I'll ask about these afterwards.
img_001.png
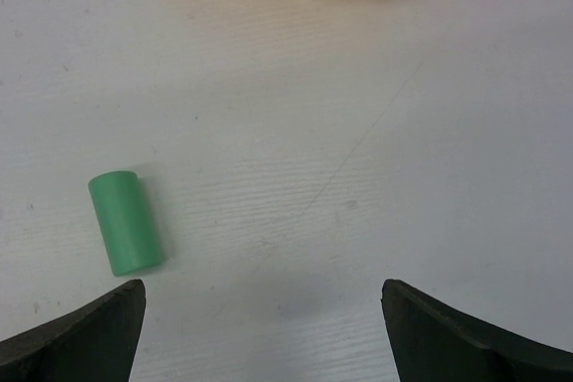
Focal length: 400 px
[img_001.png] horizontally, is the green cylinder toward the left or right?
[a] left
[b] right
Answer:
a
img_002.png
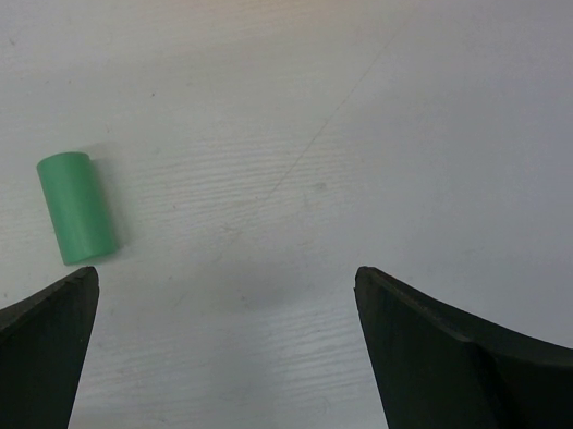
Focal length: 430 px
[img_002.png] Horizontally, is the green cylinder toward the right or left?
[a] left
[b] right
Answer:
a
